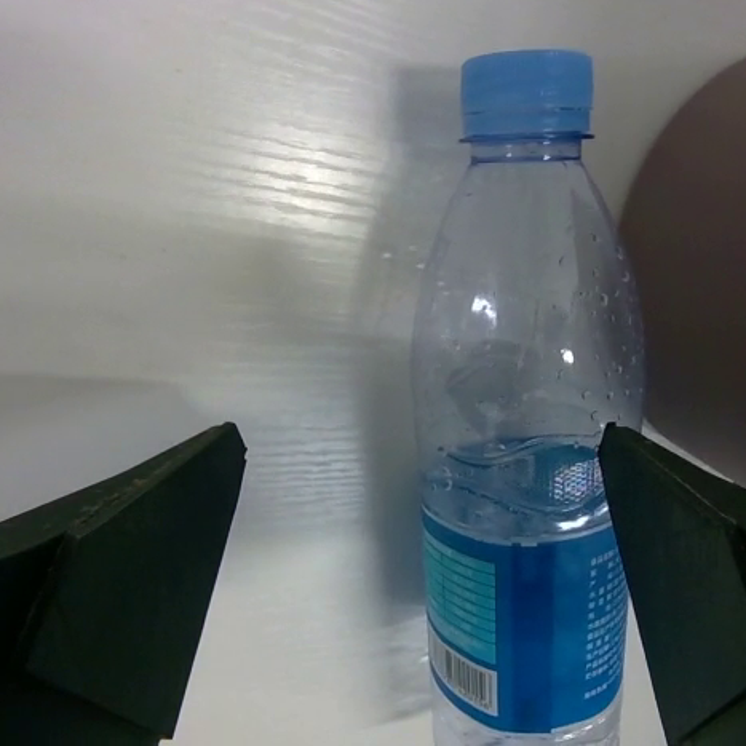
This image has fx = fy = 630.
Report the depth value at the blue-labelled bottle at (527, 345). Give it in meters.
0.160 m.

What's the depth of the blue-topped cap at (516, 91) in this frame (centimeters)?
14.2 cm.

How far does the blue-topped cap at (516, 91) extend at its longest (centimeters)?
3.1 cm.

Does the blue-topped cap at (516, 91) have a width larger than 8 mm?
Yes.

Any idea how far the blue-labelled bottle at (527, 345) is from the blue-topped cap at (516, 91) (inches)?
2.4 in.

